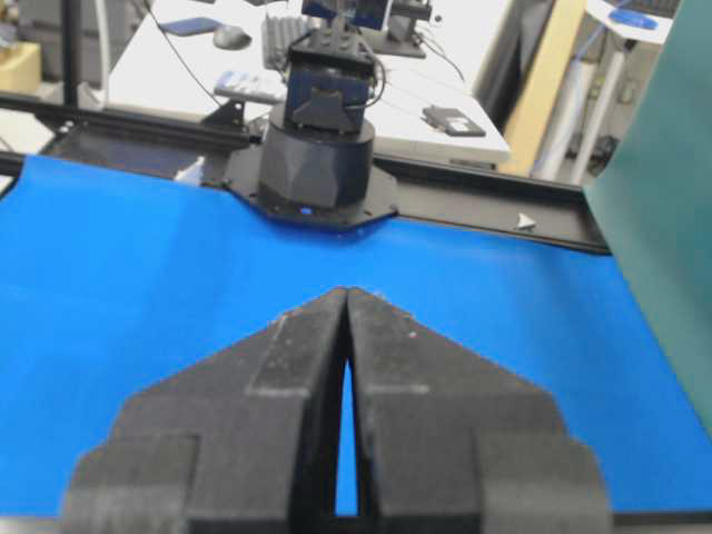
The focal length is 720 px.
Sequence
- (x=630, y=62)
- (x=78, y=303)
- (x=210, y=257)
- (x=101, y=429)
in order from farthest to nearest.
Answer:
(x=630, y=62) → (x=210, y=257) → (x=78, y=303) → (x=101, y=429)

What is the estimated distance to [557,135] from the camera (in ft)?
8.636

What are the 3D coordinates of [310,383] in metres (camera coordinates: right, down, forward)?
(-0.005, 0.014, 0.097)

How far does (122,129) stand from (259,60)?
54.9 cm

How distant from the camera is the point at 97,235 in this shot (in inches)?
27.00

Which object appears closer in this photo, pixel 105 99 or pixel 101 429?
pixel 101 429

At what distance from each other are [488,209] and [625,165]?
0.569 feet

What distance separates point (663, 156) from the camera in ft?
2.597

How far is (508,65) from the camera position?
257.6cm

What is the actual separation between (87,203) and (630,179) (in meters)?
0.616

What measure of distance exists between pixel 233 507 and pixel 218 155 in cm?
83.7

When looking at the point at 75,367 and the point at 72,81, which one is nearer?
the point at 75,367

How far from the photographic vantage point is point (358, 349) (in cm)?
10.9

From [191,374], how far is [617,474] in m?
0.528

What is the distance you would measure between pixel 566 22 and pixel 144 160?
6.645ft

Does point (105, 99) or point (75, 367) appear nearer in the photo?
point (75, 367)

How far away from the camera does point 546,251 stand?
0.828 metres

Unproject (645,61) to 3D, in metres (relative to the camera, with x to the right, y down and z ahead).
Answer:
(1.171, -0.854, 2.869)

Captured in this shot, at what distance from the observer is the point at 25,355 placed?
53.9 cm

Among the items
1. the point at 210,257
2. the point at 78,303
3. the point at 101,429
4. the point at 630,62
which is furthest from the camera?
the point at 630,62

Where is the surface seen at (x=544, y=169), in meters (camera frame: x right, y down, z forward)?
(0.701, -0.387, 2.622)

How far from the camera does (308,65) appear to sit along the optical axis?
755mm

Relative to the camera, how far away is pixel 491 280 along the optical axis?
2.479 feet
